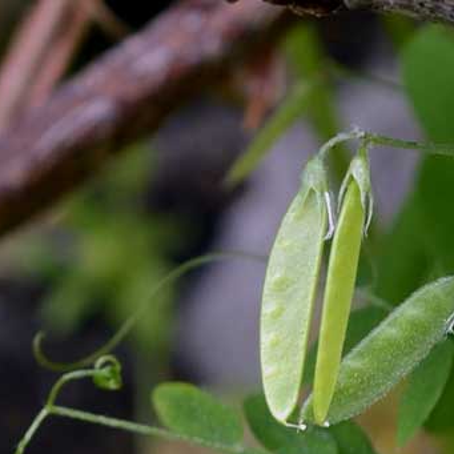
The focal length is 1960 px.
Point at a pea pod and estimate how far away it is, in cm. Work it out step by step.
Location: (340, 282)
Opposite edges: (318, 418), (361, 152)
Apparent size = √((361 − 318)² + (418 − 152)²) = 269 px
Actual size ≈ 2.3 cm
Depth = focal length × actual size / apparent size = 1960 × 2.3 / 269 = 16.8 cm
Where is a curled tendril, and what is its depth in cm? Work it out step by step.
Location: (135, 313)
Opposite edges: (44, 366), (254, 254)
Apparent size = √((254 − 44)² + (366 − 254)²) = 238 px
Actual size ≈ 2.6 cm
Depth = focal length × actual size / apparent size = 1960 × 2.6 / 238 = 21.4 cm
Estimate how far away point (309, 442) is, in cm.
20.3
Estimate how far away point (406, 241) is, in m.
0.254
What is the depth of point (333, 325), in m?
0.167
